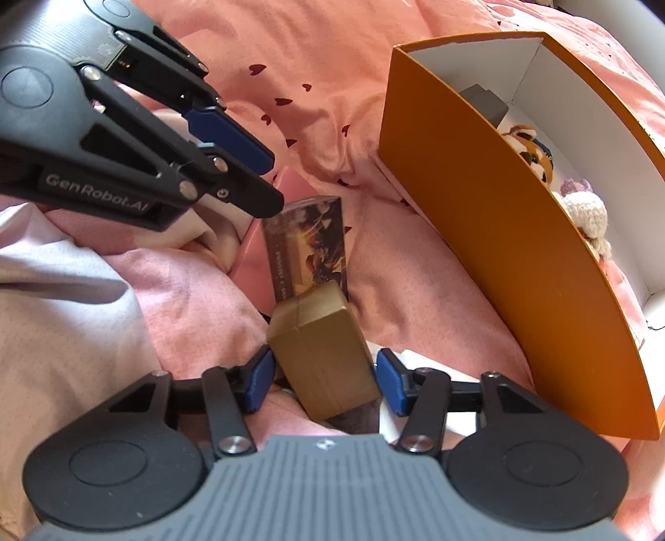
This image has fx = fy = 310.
What depth does the camera see point <418, 464> at? Report lengths in inches. Return JSON.

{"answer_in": 1.9}

Camera-to-point <168, 301> range? Report lengths in inches. Return JSON.

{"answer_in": 5.2}

Tell me the distance from the camera to point <544, 282>. Report lengths in inches. Return JSON.

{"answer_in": 6.0}

